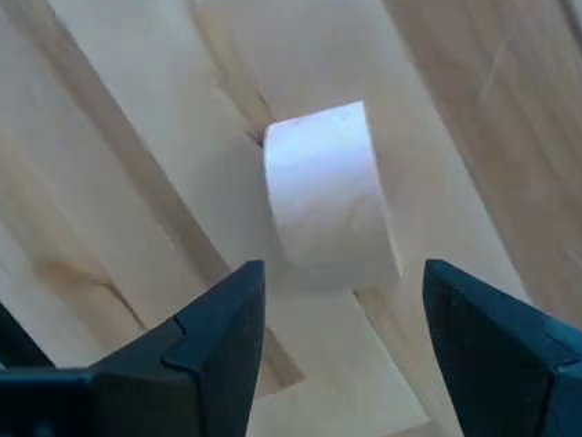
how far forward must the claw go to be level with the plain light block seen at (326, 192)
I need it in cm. 2.0
